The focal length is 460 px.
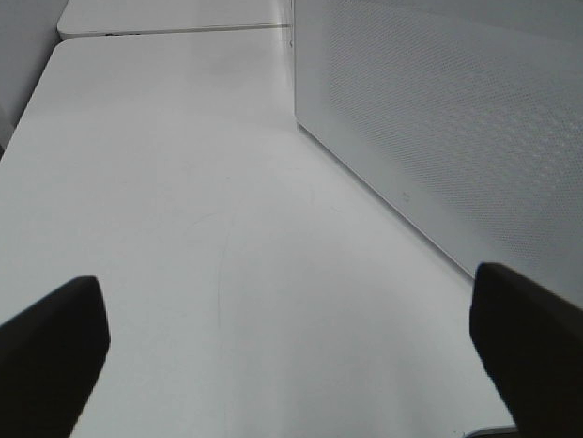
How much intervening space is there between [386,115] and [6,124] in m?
0.45

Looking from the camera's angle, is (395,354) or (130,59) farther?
(130,59)

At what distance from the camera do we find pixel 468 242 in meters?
0.38

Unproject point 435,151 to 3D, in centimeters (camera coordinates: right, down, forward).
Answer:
(11.3, -5.3, 36.3)

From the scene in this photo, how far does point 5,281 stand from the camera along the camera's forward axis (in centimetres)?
42.0

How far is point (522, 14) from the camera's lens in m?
0.25

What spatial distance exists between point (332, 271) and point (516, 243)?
0.496ft

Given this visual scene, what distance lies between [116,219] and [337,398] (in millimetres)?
270

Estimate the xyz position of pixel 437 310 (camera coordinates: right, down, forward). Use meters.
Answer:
(0.121, 0.076, 0.391)

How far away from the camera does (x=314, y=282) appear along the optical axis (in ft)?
1.35

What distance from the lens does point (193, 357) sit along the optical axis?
1.218ft

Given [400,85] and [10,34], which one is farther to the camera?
[10,34]

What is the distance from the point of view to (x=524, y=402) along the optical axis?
10.3 cm

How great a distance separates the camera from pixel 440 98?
332 millimetres

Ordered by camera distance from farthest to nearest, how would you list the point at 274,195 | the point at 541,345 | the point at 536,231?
the point at 274,195, the point at 536,231, the point at 541,345

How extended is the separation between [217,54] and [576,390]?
0.63 meters

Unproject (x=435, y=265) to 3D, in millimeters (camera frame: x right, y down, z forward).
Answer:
(128, 41, 418)

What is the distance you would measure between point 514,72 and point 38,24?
24.73 inches

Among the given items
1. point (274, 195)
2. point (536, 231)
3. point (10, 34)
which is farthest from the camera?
point (10, 34)

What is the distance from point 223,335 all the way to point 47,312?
29.4 centimetres

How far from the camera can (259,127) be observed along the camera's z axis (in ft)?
1.78

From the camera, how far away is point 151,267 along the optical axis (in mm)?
425
